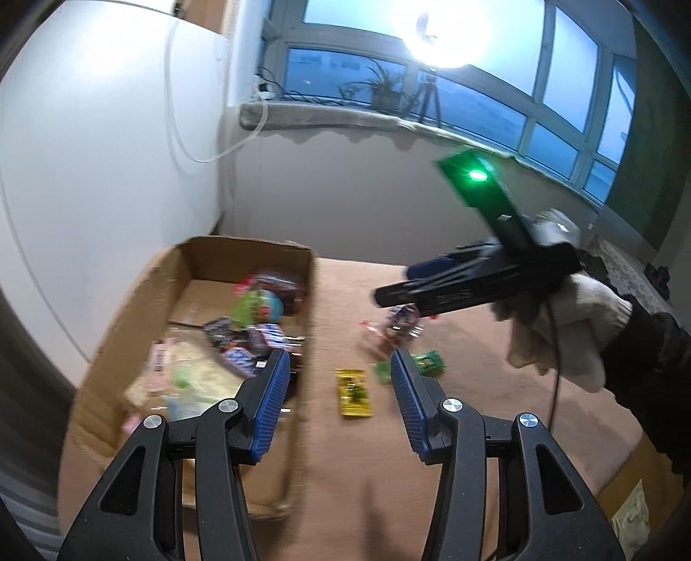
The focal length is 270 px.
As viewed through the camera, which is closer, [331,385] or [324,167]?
[331,385]

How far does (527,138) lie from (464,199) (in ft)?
6.165

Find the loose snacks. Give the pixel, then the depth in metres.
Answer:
(401, 328), 0.277 metres

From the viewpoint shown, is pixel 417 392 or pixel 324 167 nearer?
pixel 417 392

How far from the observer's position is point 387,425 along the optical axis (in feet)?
0.694

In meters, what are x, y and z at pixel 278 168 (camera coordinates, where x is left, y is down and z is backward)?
(0.173, -0.328, -0.674)

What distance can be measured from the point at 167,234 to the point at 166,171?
115 millimetres

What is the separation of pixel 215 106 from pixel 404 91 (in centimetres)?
110.5

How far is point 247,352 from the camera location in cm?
21.8

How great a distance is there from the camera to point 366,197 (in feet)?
2.461

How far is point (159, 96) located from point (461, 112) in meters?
1.559

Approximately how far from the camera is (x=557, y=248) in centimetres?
12.1

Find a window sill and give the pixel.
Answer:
(346, 117)

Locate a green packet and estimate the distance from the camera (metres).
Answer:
(425, 363), 0.265 metres

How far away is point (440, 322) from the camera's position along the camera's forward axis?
0.324 meters

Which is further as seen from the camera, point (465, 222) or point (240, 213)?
point (465, 222)

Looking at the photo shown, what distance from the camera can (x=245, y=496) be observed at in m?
0.141

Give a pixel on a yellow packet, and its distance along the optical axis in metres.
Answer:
(354,394), 0.227 metres

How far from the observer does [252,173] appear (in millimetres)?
674

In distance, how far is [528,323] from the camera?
0.548ft

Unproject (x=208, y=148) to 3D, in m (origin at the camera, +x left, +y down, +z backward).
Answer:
(0.314, -0.329, -0.515)

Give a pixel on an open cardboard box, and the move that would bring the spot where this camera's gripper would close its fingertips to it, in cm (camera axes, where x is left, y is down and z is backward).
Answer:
(130, 319), offset (19.4, -0.4, -5.7)
